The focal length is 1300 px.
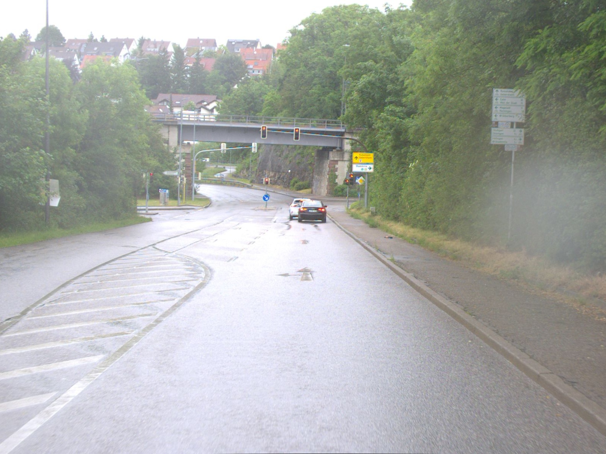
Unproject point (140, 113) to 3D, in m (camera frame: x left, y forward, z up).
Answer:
(8.29, 66.37, 5.76)

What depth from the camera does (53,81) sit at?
175 feet

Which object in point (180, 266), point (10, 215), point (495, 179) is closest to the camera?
point (180, 266)

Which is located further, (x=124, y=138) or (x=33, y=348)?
(x=124, y=138)

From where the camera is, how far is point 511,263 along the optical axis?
28.7 meters

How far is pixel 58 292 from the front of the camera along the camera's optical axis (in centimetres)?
2083

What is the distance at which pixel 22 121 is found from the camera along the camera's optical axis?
4604cm

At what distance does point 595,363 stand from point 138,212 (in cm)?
6453

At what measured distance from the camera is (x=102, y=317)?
54.5 feet

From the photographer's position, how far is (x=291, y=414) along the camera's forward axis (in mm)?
9432

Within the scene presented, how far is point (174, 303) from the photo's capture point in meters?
18.6

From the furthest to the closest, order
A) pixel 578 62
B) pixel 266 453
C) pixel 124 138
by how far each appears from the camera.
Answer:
pixel 124 138 > pixel 578 62 > pixel 266 453

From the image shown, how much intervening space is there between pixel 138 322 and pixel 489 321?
4.33 m

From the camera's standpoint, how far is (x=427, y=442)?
8.28 meters

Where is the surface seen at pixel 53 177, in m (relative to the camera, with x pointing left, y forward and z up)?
(9.85, 51.37, 1.96)

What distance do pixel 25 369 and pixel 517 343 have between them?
4918mm

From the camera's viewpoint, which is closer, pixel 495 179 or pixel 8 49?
pixel 495 179

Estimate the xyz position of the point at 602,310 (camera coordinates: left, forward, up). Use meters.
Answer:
(-4.31, 18.63, -1.19)

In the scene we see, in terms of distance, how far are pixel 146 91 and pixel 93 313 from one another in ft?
164

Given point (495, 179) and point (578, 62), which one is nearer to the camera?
point (578, 62)

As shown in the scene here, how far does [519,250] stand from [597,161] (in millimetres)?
10642

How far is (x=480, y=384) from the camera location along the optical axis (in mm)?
10738

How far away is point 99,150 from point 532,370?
56.2 m
